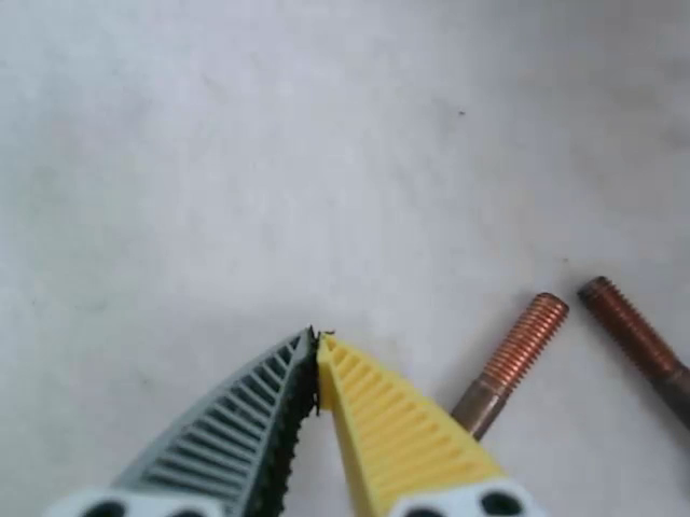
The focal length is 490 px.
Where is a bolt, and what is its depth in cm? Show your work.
Position in the image: (511, 361)
Edge pixels: (494, 352), (525, 374)
Apparent size = sqrt((525 - 494)^2 + (374 - 352)^2) = 38 px
Real size ≈ 1.1 cm
Depth = focal length * real size / apparent size = 490 * 1.1 / 38 = 14.2 cm
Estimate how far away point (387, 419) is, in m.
0.099
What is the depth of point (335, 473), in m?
0.153
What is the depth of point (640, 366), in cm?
14.1
